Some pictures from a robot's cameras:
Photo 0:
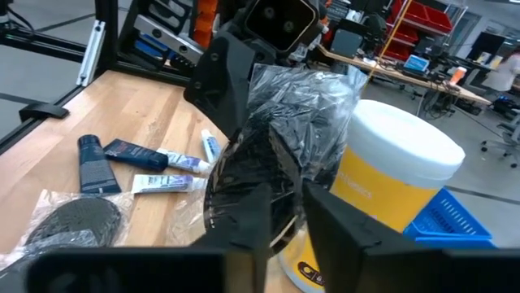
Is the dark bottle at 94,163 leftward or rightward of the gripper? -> left
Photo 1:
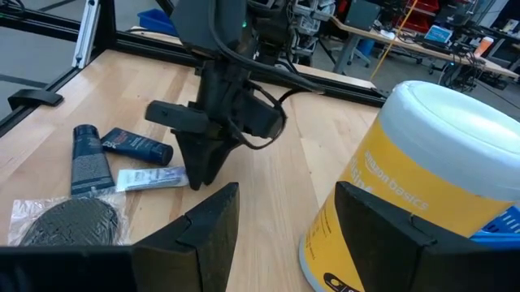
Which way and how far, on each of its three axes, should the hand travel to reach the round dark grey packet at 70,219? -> left by 8.0 inches, then down by 4.1 inches, then forward by 4.8 inches
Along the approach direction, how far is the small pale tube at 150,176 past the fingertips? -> approximately 7.7 inches
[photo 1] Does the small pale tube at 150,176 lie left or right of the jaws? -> left
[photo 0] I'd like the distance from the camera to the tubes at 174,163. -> approximately 16.1 inches
